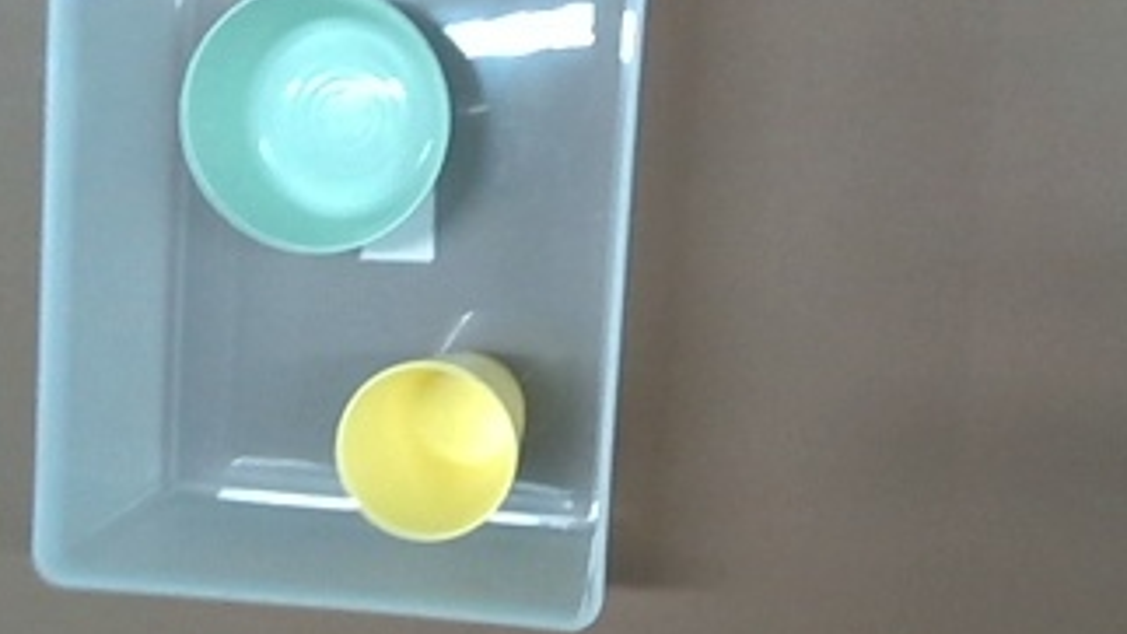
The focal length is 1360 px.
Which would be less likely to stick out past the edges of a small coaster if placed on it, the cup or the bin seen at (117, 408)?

The cup.

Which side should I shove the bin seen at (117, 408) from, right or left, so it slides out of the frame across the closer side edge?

Right.

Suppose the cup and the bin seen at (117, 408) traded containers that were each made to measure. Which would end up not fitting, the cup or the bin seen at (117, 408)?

The bin.

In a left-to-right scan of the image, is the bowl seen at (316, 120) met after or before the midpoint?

Before.

